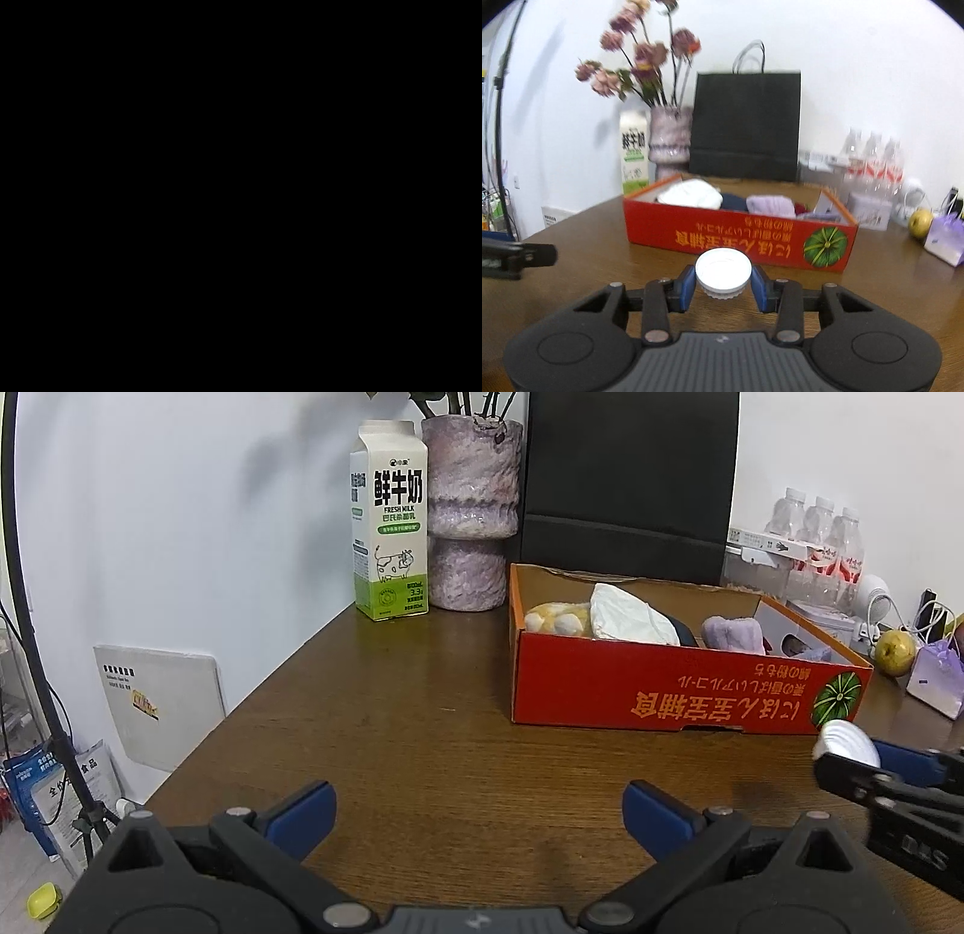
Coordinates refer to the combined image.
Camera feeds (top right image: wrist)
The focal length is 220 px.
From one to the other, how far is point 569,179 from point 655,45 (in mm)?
752

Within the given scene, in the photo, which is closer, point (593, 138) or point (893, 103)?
point (893, 103)

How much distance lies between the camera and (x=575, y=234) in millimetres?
347

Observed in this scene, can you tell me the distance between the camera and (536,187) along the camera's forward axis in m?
0.941

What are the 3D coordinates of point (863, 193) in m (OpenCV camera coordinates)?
(0.356, -0.061, 0.492)

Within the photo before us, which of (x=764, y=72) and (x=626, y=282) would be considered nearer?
(x=626, y=282)

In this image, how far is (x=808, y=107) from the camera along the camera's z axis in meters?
0.516

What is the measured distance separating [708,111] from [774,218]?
34.9 centimetres

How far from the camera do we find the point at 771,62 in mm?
498

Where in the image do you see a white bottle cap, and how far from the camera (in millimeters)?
(723, 273), 136 millimeters

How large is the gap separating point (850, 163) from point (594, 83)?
60.9 cm

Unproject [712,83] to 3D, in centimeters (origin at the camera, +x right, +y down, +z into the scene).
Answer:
(-2.8, -31.9, 46.6)

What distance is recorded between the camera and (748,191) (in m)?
0.494

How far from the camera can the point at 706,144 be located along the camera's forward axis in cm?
51.3

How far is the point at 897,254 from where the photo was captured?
317 millimetres

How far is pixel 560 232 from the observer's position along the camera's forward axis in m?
0.347

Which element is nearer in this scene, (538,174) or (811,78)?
(811,78)

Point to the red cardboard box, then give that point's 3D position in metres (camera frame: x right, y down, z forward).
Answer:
[741,238], at (0.022, 0.026, 0.285)

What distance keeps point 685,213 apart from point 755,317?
0.156m
